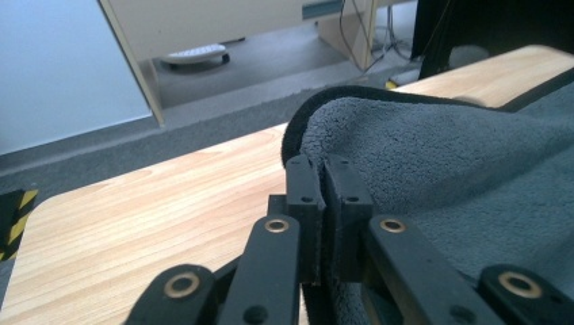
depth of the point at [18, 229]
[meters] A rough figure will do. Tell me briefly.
Approximately 1.0m.
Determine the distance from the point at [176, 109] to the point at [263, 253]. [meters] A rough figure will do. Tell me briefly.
Roughly 1.6m.
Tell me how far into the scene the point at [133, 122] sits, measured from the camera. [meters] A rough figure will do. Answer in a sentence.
I'd estimate 1.4m.
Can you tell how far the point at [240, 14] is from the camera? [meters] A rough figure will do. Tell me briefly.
Around 1.3m.
